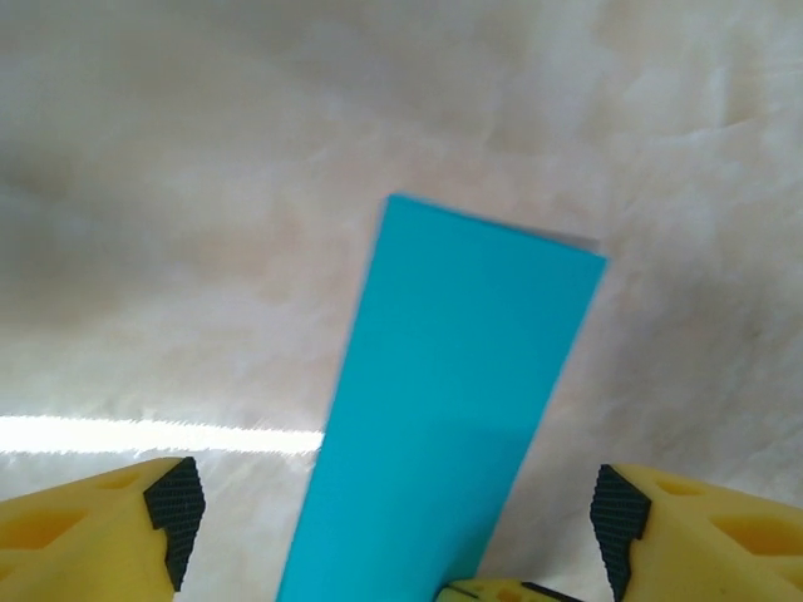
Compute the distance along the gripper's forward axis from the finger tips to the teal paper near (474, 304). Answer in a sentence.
Ignoring sideways offset, the teal paper near (474, 304) is ahead of the fingertips along the gripper's pointing direction by 8.8 centimeters.
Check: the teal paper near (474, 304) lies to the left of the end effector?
no
